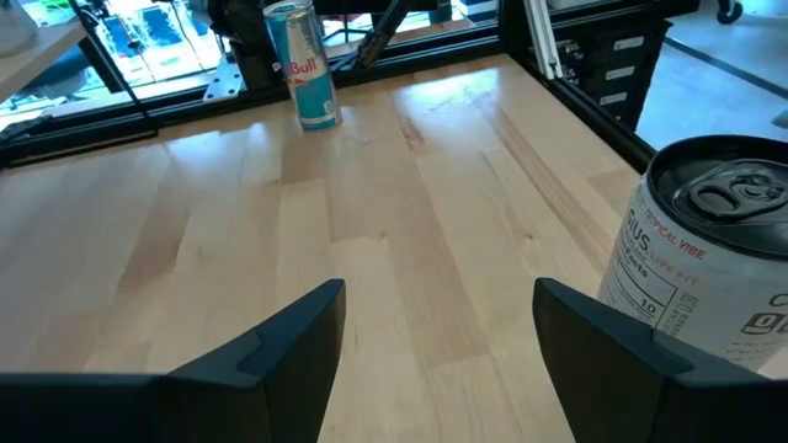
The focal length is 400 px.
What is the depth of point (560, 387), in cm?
8.9
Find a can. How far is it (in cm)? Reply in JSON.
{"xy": [291, 19], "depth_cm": 39.6}
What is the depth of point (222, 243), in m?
0.359
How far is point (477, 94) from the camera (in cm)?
49.7
